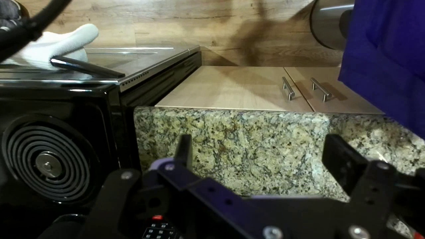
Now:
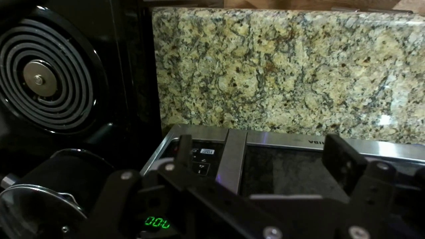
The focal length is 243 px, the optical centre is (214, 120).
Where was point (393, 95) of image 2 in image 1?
[312, 167]
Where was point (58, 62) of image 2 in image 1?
[63, 154]
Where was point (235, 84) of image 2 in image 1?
[198, 160]
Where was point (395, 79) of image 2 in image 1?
[311, 156]
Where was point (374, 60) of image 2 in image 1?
[294, 144]
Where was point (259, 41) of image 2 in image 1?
[212, 131]
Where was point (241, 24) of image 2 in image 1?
[198, 121]
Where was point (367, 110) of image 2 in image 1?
[296, 177]
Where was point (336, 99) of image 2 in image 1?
[273, 170]
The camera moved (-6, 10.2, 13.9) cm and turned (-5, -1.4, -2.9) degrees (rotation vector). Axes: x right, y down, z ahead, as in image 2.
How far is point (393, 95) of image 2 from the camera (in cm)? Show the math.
In image 1: (312, 167)
Lens distortion: small
Without the rotation = (312, 167) rotated by (5, 1.4, 2.9) degrees = (316, 151)
Parallax in x = 316 - 393 = -77 px
Pixels from centre = 316 - 214 = 102 px
Depth = (focal length × move right - pixels from centre × move ahead) / parallax = (243 × (-6) - 102 × 13.9) / (-77) = (-1458 - 1417.8) / (-77) = -2875.8 / (-77) = 37.3 cm
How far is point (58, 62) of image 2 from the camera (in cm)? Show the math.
In image 1: (63, 154)
Lens distortion: small
Without the rotation = (63, 154) rotated by (5, 1.4, 2.9) degrees = (71, 125)
Parallax in y = 125 - 62 = 63 px
Pixels from centre = 125 - 120 = 5 px
Depth = (focal length × move down - pixels from centre × move ahead) / parallax = (243 × 10.2 - 5 × 13.9) / 63 = (2478.6 - 69.5) / 63 = 2409.1 / 63 = 38.2 cm
